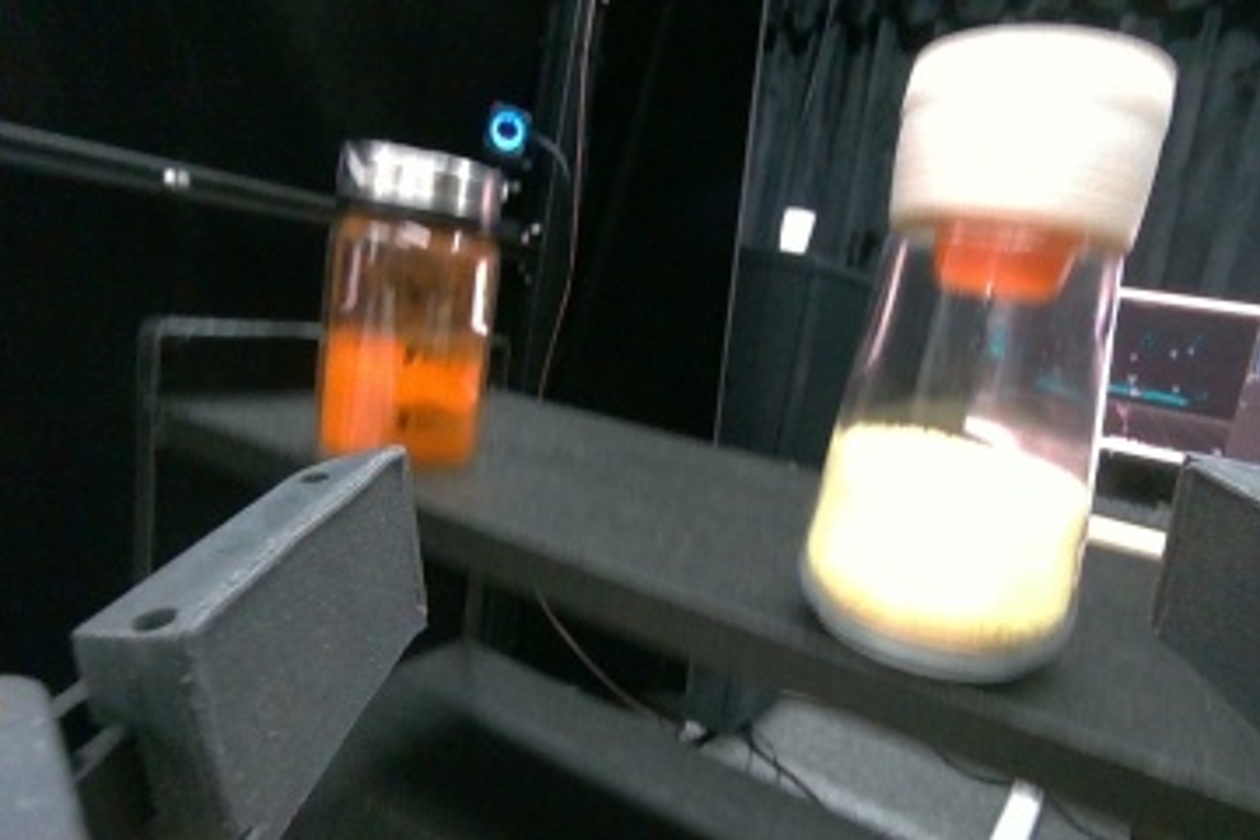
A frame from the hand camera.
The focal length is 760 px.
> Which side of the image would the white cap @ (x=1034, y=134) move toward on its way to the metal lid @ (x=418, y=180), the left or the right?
left
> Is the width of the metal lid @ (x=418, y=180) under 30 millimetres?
Yes
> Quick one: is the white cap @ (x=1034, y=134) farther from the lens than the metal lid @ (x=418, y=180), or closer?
closer
